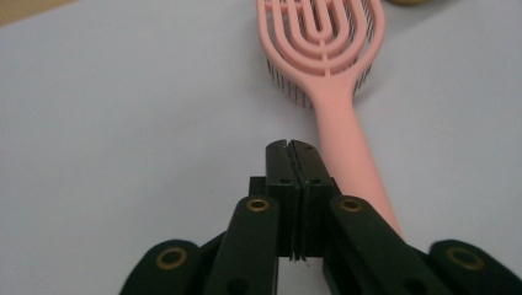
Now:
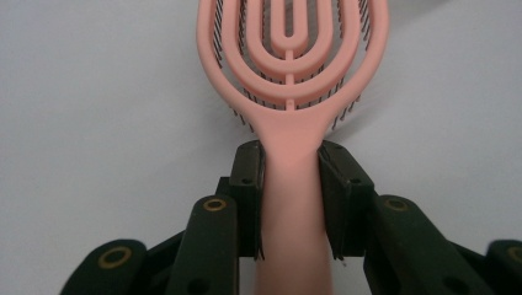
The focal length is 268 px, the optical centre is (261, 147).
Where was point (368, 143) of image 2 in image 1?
[378, 108]
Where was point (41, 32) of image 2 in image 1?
[120, 43]
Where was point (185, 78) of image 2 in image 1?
[236, 70]
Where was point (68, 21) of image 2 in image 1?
[141, 35]
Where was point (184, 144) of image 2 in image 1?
[240, 113]
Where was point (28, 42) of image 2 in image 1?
[111, 50]
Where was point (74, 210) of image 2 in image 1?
[156, 161]
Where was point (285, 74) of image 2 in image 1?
[321, 54]
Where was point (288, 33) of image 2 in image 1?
[319, 29]
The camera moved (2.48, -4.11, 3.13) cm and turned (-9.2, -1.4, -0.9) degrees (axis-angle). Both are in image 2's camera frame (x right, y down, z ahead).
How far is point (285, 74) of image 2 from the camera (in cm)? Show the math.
Match in image 1: (321, 54)
Lens distortion: small
Corrected for the turn = (321, 54) rotated by (9.2, 1.4, 0.9) degrees = (335, 3)
Parallax in y = 3 - 74 = -71 px
Pixels from centre = 3 - 147 = -144 px
Depth = (focal length * move down - pixels from centre * move ahead) / parallax = (268 * (-4.11) - (-144) * 3.13) / (-71) = (-1101.48 - (-450.72)) / (-71) = -650.76 / (-71) = 9.2 cm
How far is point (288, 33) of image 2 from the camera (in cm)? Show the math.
Match in image 1: (319, 29)
Lens distortion: small
Corrected for the turn = (319, 29) rotated by (9.2, 1.4, 0.9) degrees = (334, -27)
Parallax in y = -27 - 33 = -60 px
Pixels from centre = -27 - 147 = -174 px
Depth = (focal length * move down - pixels from centre * move ahead) / parallax = (268 * (-4.11) - (-174) * 3.13) / (-60) = (-1101.48 - (-544.62)) / (-60) = -556.86 / (-60) = 9.3 cm
